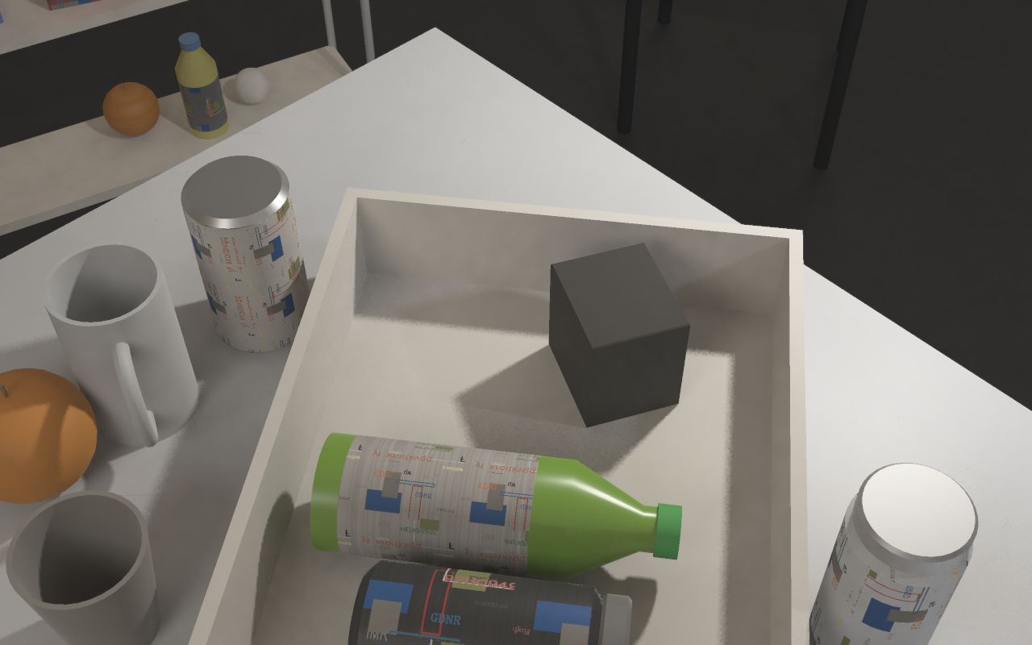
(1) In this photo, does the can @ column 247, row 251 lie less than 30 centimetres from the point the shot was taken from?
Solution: No
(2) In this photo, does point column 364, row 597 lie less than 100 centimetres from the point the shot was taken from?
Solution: Yes
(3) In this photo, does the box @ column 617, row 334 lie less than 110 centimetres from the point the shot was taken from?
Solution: Yes
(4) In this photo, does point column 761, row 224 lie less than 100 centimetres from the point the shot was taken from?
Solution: No
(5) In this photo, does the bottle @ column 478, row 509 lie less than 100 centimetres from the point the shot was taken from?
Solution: Yes
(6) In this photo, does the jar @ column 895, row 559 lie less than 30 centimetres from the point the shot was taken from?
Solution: No
